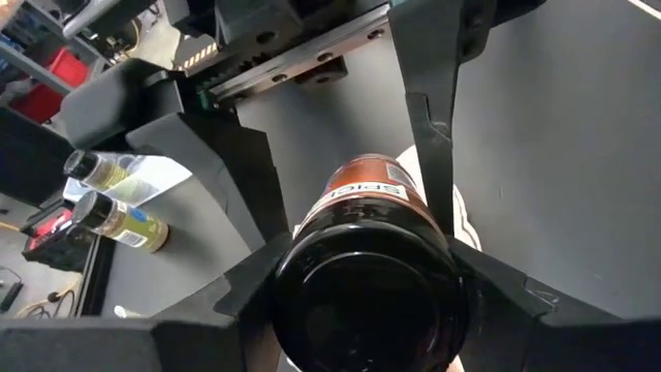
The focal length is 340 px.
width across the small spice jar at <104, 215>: 1.7 in.
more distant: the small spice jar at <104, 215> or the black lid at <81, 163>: The black lid.
